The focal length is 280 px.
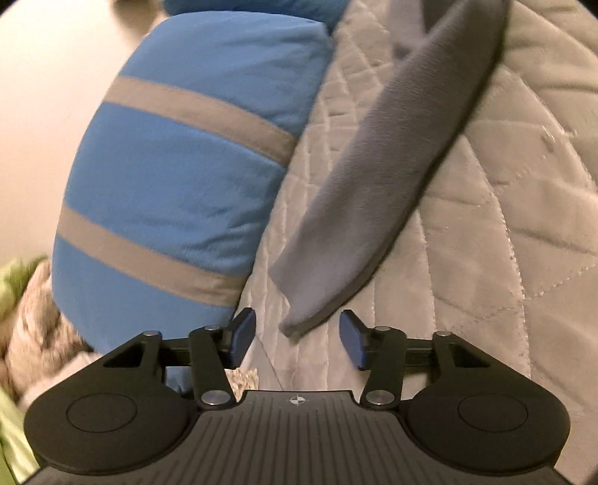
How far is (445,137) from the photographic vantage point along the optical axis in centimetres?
11.3

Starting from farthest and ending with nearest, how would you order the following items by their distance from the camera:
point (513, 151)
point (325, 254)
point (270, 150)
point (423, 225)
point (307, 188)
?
1. point (270, 150)
2. point (307, 188)
3. point (325, 254)
4. point (423, 225)
5. point (513, 151)

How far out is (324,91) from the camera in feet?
0.986

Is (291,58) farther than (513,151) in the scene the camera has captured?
Yes

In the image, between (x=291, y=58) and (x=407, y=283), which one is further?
(x=291, y=58)

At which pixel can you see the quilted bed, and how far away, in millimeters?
(504, 208), 87 millimeters

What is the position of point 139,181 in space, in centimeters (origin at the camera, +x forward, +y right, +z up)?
(30.3, -19.7, 8.8)

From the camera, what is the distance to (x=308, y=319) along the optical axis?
0.641ft

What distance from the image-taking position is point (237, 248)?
0.347 m

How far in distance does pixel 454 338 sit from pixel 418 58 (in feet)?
0.409

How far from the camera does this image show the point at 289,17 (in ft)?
0.945

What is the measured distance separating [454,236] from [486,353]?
54 mm

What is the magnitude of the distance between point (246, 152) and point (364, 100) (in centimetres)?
15.8

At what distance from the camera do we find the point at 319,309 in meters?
0.182

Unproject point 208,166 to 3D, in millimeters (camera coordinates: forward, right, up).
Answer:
(309, -104, 101)

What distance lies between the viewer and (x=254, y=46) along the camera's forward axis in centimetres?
28.2

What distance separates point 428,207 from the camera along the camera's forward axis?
0.128 meters

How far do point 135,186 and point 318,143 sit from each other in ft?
0.758
